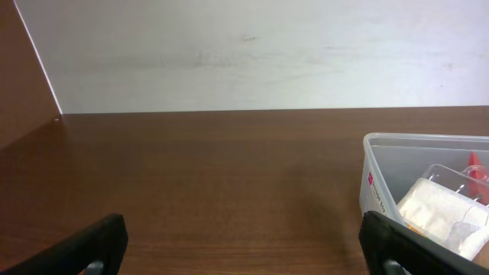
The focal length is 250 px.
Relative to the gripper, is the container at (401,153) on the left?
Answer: No
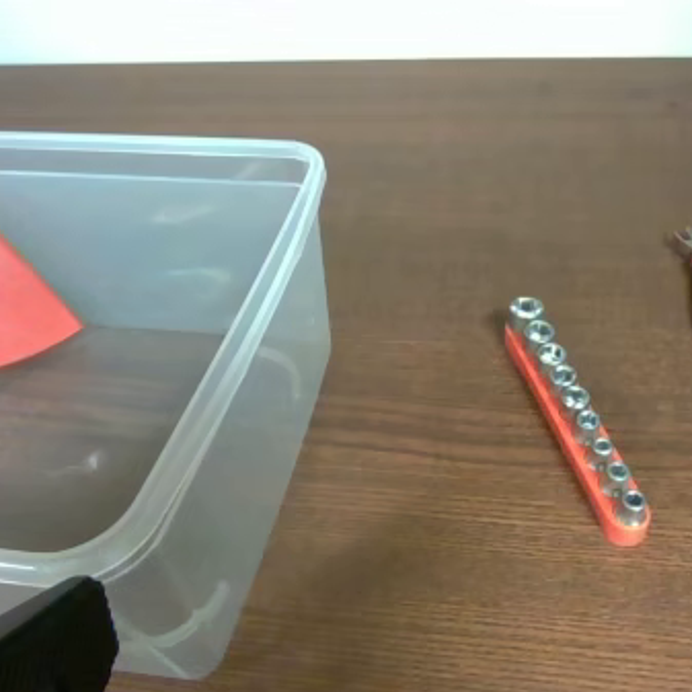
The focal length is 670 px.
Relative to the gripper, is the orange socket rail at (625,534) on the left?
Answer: No
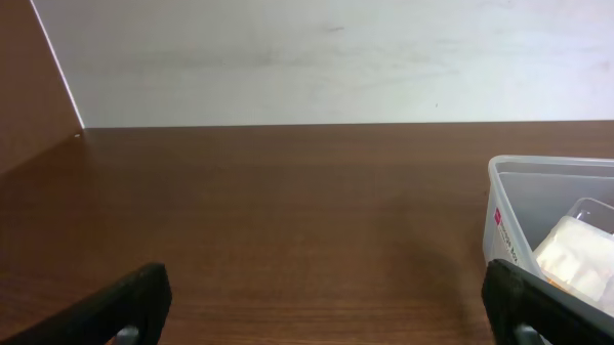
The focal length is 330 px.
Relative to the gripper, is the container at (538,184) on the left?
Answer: No
